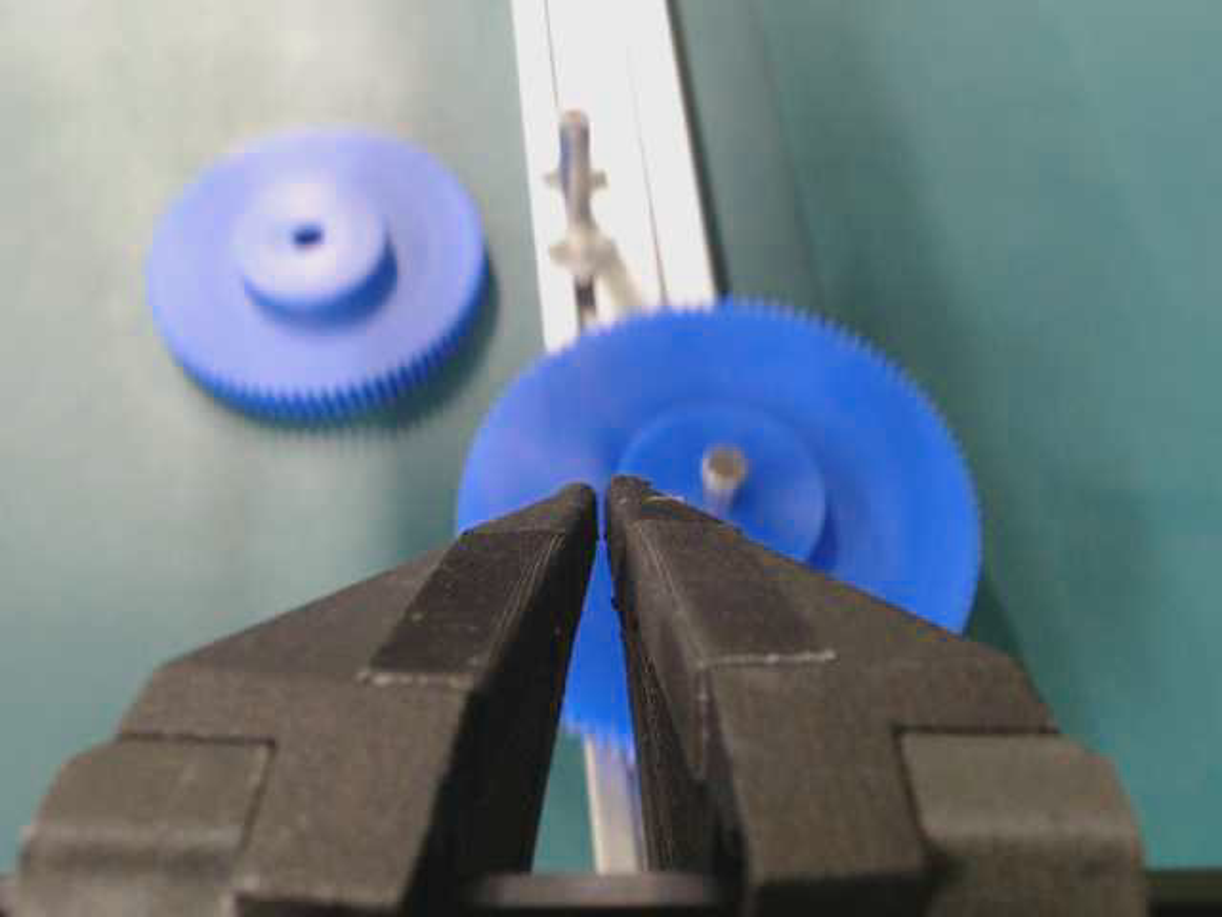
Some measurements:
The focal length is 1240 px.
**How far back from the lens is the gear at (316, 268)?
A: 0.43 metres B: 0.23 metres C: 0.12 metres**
A

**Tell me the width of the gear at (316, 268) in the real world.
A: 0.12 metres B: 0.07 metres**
A

